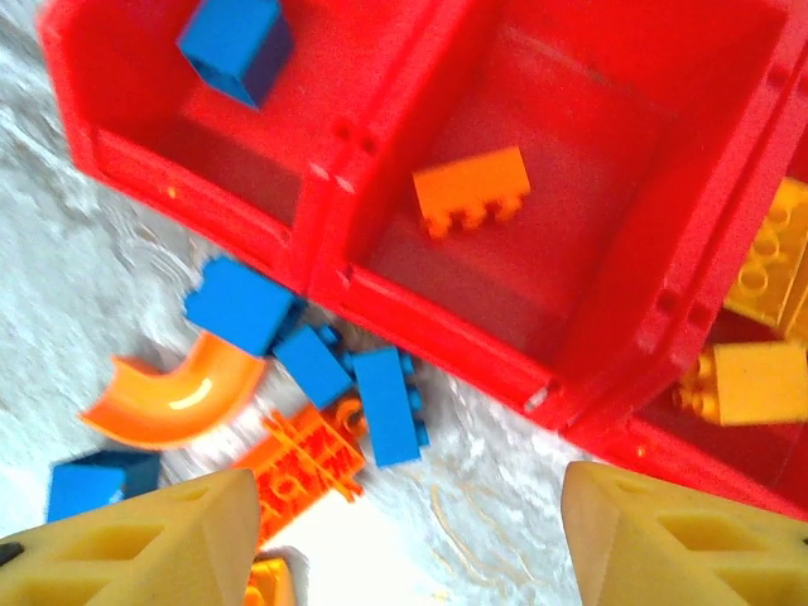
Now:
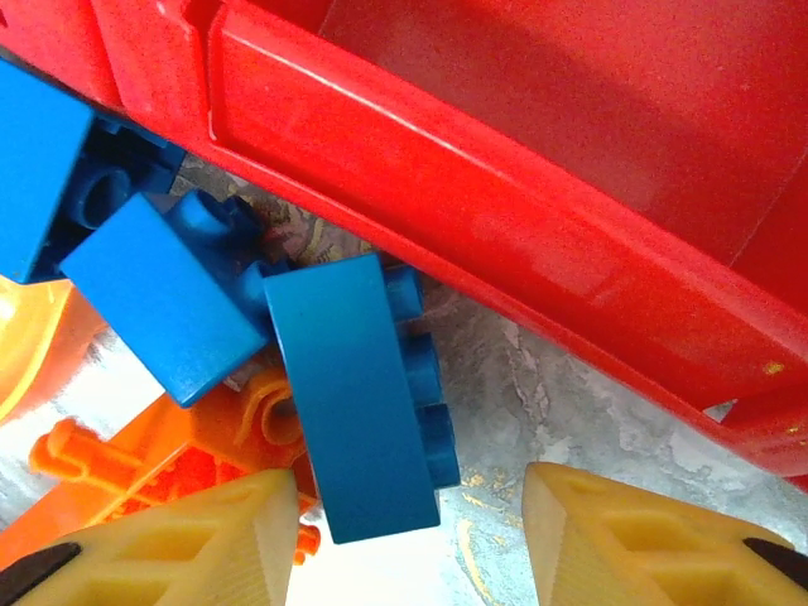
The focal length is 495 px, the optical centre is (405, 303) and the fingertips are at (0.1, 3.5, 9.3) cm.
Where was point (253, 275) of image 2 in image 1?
[348, 356]
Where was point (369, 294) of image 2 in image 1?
[393, 363]
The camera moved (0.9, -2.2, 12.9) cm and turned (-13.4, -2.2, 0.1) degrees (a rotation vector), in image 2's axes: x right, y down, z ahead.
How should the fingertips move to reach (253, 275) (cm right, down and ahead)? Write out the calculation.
Same point in image 1: (348, 356)
Lens distortion: small
With the camera's turn undone = (348, 356) rotated by (13.4, 2.2, -0.1) degrees = (367, 240)
Disparity in x = 367 - 253 = 114 px
Pixels from centre = 367 - 405 = -38 px
Depth = (focal length · move right - pixels from centre · move ahead) / disparity = (495 · 0.9 - (-38) · 12.9) / 114 = (445.5 - (-490.2)) / 114 = 935.7 / 114 = 8.2 cm
Right of the camera = (x - centre x) · depth / focal length = (253 - 405) · 8.2 / 495 = -2.5 cm
Down from the camera = (y - centre y) · depth / focal length = (275 - 303) · 8.2 / 495 = -0.5 cm
From the fingertips = (right, down, depth) - fingertips = (-2.5, -0.5, 8.2) - (0.1, 3.5, 9.3) = (-2.6, -4.0, -1.1) cm
Between the fingers? no
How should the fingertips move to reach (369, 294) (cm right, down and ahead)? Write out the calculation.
Same point in image 1: (393, 363)
Lens distortion: small
With the camera's turn undone = (393, 363) rotated by (13.4, 2.2, -0.1) degrees = (412, 247)
Disparity in y = 247 - 294 = -47 px
Pixels from centre = 247 - 303 = -56 px
Depth = (focal length · move down - pixels from centre · move ahead) / disparity = (495 · (-2.2) - (-56) · 12.9) / (-47) = (-1089 - (-722.4)) / (-47) = -366.6 / (-47) = 7.8 cm
Right of the camera = (x - centre x) · depth / focal length = (369 - 405) · 7.8 / 495 = -0.6 cm
Down from the camera = (y - centre y) · depth / focal length = (294 - 303) · 7.8 / 495 = -0.1 cm
From the fingertips = (right, down, depth) - fingertips = (-0.6, -0.1, 7.8) - (0.1, 3.5, 9.3) = (-0.7, -3.6, -1.5) cm
Between the fingers? no
